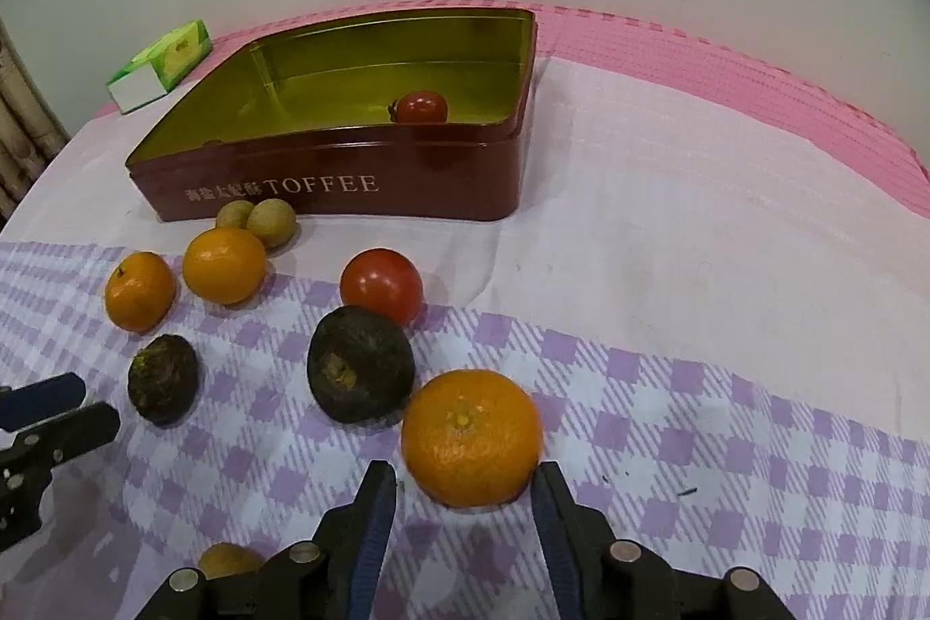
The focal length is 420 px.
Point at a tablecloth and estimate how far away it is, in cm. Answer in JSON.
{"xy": [701, 232], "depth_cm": 17.4}
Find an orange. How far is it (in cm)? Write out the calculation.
Pixel: (471, 437)
Endpoints: (400, 439), (542, 439)
Size in the image = 542 - 400 = 142 px
Real size ≈ 4.2 cm
Distance = focal length * real size / size in the image = 420 * 4.2 / 142 = 12.4 cm
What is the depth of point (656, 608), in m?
0.06
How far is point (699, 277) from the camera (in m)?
0.16
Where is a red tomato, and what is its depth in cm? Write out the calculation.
Pixel: (382, 285)
Endpoints: (344, 268), (424, 299)
Size in the image = sqrt((424 - 344)^2 + (299 - 268)^2) = 86 px
Real size ≈ 3.1 cm
Distance = focal length * real size / size in the image = 420 * 3.1 / 86 = 15.1 cm
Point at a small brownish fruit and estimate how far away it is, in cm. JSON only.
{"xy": [228, 560], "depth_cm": 11.2}
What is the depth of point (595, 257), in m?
0.17
